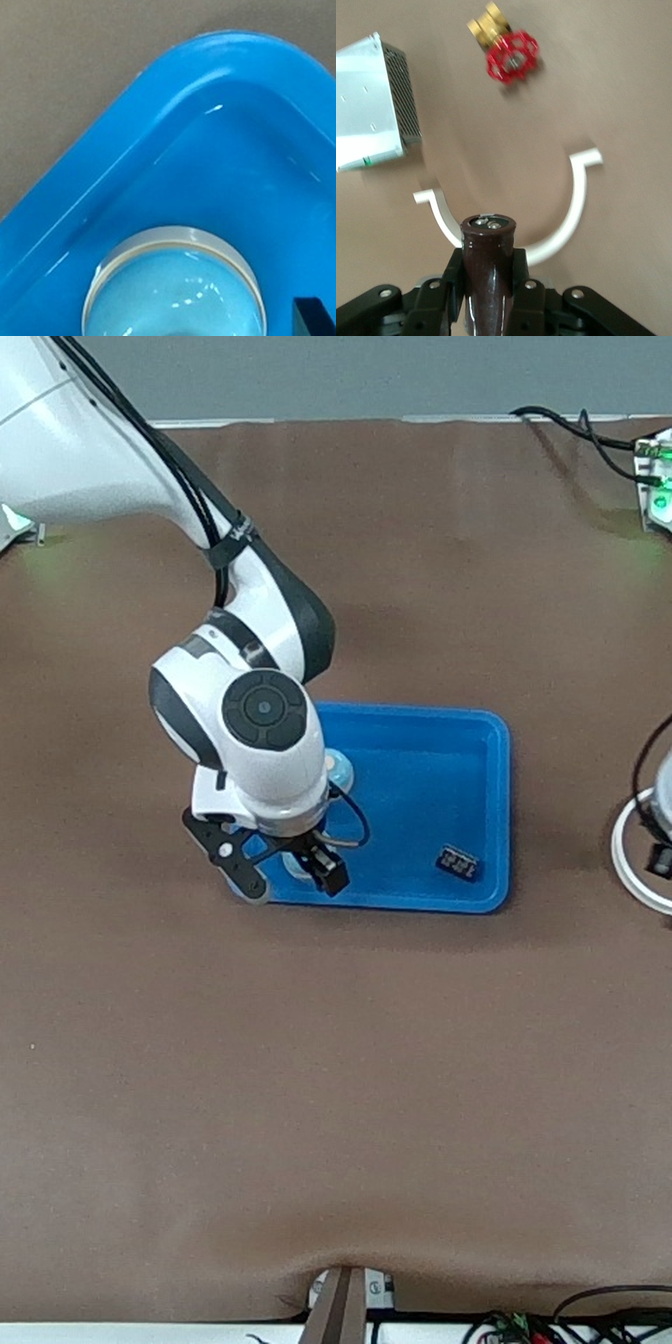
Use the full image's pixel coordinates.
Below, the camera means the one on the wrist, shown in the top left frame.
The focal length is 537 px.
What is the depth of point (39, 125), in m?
0.191
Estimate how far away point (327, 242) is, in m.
0.190
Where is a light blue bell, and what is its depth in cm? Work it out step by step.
Pixel: (174, 335)
Endpoints: (82, 329), (266, 329)
Apparent size = 266 - 82 = 184 px
Real size ~ 5.9 cm
Depth = focal length * real size / apparent size = 537 * 5.9 / 184 = 17.2 cm
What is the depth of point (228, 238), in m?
0.192
